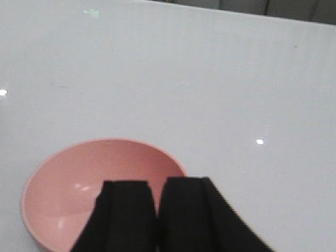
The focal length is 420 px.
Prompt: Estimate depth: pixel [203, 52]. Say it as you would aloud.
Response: Seventy centimetres.

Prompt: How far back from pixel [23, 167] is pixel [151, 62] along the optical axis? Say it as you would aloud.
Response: Twenty-two centimetres.

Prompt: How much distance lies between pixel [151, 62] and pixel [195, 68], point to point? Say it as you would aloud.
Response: Seven centimetres.

